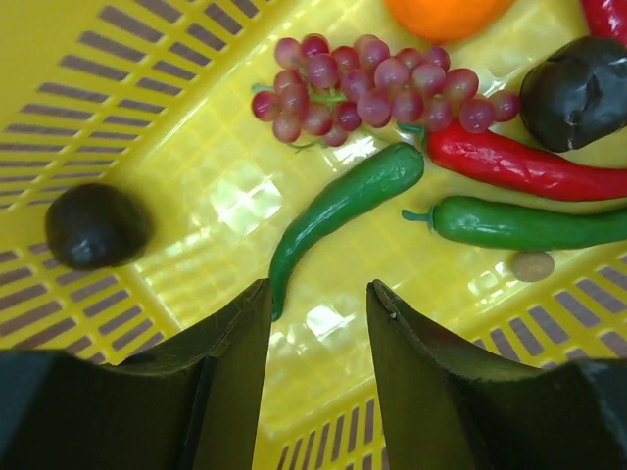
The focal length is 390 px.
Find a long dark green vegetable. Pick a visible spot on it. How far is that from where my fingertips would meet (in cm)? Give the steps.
Where the fingertips would meet: at (317, 287), depth ≈ 14.9 cm
Long dark green vegetable: at (473, 220), depth ≈ 23.2 cm
Forward = object depth - fingertip depth = 23.2 - 14.9 = 8.3 cm
Right of the fingertips ≈ 9.3 cm
Down from the fingertips ≈ -3.0 cm
Straight-line distance = √(forward² + right² + down²) = √(8.3² + 9.3² + (-3.0)²) = 12.8 cm
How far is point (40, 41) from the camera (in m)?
0.158
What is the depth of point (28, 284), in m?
0.248
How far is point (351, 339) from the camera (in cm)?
30.1
